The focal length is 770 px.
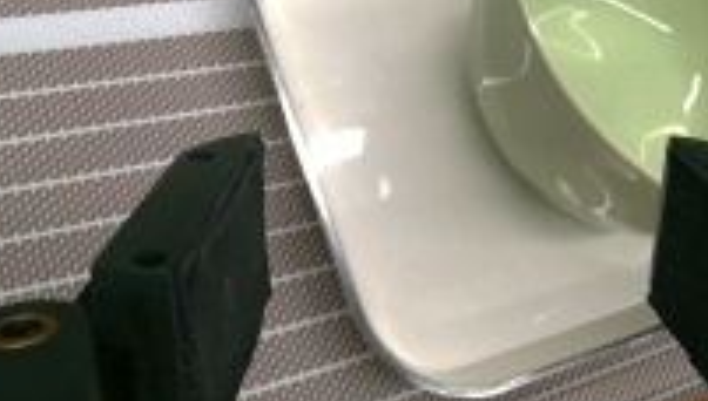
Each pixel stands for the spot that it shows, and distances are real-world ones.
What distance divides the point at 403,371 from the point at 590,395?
0.200 ft

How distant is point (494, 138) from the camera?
0.211 meters

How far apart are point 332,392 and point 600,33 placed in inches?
5.72

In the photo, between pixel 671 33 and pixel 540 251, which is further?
pixel 671 33

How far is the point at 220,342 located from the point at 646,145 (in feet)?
0.641

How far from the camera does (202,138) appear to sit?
21.0cm

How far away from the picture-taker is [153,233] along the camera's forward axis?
0.082 metres

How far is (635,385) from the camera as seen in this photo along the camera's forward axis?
0.715 feet

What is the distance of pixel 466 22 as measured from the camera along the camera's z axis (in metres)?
0.245

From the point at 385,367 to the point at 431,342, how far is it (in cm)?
1.4

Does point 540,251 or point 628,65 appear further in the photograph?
point 628,65

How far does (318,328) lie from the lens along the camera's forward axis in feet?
0.654

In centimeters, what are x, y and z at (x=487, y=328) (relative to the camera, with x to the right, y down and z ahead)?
(3.7, 3.6, 21.0)

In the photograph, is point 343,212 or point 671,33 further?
point 671,33

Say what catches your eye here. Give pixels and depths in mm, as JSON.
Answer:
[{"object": "pale green bowl", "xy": [695, 1], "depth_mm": 240}, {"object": "white square plate", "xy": [371, 124], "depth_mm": 222}]

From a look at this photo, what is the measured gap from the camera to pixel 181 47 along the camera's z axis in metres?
0.218

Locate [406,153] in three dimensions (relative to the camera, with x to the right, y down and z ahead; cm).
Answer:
(1.6, -1.4, 22.2)

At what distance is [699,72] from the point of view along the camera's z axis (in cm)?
24.5
